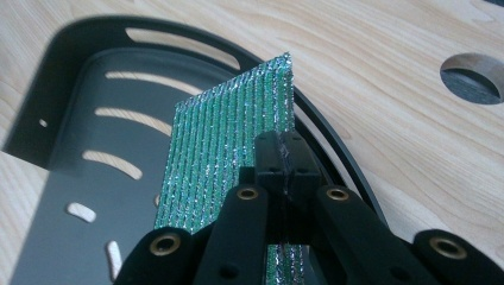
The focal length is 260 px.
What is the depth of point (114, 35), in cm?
23.0
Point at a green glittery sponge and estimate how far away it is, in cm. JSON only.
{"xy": [244, 108], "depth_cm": 14.5}
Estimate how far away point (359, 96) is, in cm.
19.8
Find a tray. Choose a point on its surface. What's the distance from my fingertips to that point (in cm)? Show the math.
Where the fingertips would meet: at (272, 157), depth ≈ 11.2 cm
Tray: at (112, 80), depth ≈ 23.3 cm
Ahead = object depth - fingertip depth = 23.3 - 11.2 = 12.1 cm
Right of the fingertips ≈ -13.5 cm
Down from the fingertips ≈ -6.3 cm
Distance = √(ahead² + right² + down²) = √(12.1² + (-13.5)² + (-6.3)²) = 19.2 cm
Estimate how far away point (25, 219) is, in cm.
18.3
